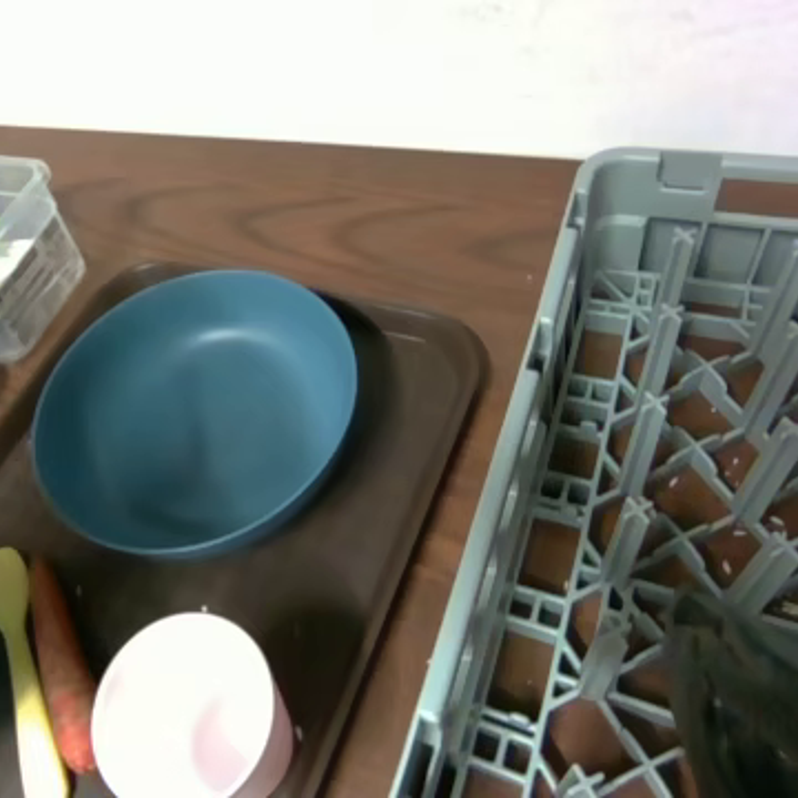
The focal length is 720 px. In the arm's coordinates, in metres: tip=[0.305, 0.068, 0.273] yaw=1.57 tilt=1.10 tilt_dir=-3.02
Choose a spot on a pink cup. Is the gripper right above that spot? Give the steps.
Pink cup: at (191, 723)
Where the gripper would land: below the image
Offset right in the image ≈ -0.088 m
Offset up in the image ≈ 0.040 m
Image right, in the arm's axes = (cos(yaw), sin(yaw)) = (cos(1.57), sin(1.57)) = (0.001, 1.000)
Image up, in the arm's axes = (-sin(yaw), cos(yaw)) = (-1.000, 0.001)
Move = offset right × image right + offset up × image up = -0.088 × (0.001, 1.000) + 0.040 × (-1.000, 0.001) = (-0.040, -0.088) m
Target = tip + move = (0.305, 0.068) + (-0.040, -0.088) = (0.265, -0.020) m
Length of the move = √((-0.040)² + (-0.088)²) = 0.097 m
Lined up (within 0.02 m)? 0.097 ≥ 0.02, so no
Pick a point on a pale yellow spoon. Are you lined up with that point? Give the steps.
Pale yellow spoon: at (3, 584)
Where the gripper would land: below the image
Offset right in the image ≈ -0.244 m
Offset up in the image ≈ 0.141 m
Image right, in the arm's axes = (cos(yaw), sin(yaw)) = (cos(1.57), sin(1.57)) = (0.001, 1.000)
Image up, in the arm's axes = (-sin(yaw), cos(yaw)) = (-1.000, 0.001)
Move = offset right × image right + offset up × image up = -0.244 × (0.001, 1.000) + 0.141 × (-1.000, 0.001) = (-0.141, -0.244) m
Target = tip + move = (0.305, 0.068) + (-0.141, -0.244) = (0.164, -0.176) m
Length of the move = √((-0.141)² + (-0.244)²) = 0.282 m
Lined up (within 0.02 m)? 0.282 ≥ 0.02, so no
